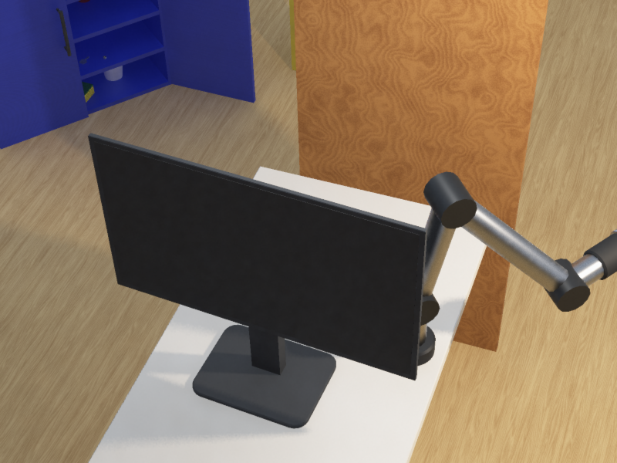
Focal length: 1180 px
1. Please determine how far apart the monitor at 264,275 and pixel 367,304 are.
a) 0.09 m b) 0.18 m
b
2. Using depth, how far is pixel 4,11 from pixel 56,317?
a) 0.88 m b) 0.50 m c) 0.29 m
a
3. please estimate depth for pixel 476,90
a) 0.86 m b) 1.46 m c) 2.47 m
c
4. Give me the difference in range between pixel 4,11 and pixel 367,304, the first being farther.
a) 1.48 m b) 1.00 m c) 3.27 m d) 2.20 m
a
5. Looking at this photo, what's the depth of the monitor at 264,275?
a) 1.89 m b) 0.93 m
a
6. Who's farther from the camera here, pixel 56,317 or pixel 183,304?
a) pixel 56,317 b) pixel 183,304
a
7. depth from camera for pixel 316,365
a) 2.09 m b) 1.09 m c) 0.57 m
a
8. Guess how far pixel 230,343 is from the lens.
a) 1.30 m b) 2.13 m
b
